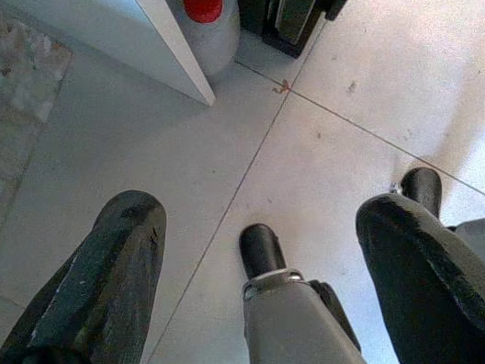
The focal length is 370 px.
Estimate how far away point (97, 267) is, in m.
0.065
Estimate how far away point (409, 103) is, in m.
0.617
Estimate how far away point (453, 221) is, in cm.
63.5
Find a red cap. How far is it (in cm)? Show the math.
Position in the image: (206, 3)
Edge pixels: (183, 1), (222, 1)
Size in pixels = 222 - 183 = 39 px
Real size ~ 4.1 cm
Depth = focal length * real size / size in pixels = 370 * 4.1 / 39 = 38.9 cm
